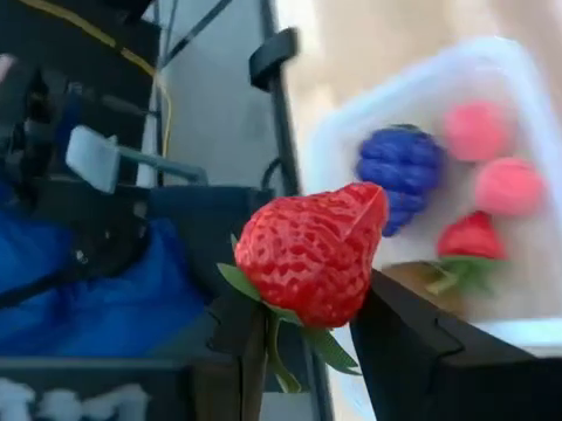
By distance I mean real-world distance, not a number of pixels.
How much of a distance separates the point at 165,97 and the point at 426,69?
2.286 m

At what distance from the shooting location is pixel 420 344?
0.063m

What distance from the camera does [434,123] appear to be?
0.236m

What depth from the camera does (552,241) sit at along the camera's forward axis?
7.45 inches

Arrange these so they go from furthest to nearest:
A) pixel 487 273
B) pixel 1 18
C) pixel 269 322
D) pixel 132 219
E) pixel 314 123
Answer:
1. pixel 1 18
2. pixel 132 219
3. pixel 314 123
4. pixel 487 273
5. pixel 269 322

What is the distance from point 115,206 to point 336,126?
614mm

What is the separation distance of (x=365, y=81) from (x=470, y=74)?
0.086m

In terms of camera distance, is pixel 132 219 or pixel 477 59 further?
pixel 132 219

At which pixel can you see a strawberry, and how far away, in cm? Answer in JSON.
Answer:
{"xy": [313, 250], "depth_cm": 8.0}

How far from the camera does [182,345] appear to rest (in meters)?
0.061

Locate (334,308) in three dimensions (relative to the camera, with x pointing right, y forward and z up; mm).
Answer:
(11, 80, -20)

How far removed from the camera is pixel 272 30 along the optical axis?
0.352 meters

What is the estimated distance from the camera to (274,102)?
1.107 ft

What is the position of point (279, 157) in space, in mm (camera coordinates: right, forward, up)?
(-2, 327, 45)

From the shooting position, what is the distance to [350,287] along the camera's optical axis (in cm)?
8.0

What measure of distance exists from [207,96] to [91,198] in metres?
1.353

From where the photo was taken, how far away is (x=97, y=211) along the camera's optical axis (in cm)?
69.2

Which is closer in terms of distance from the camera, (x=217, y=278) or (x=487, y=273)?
(x=487, y=273)
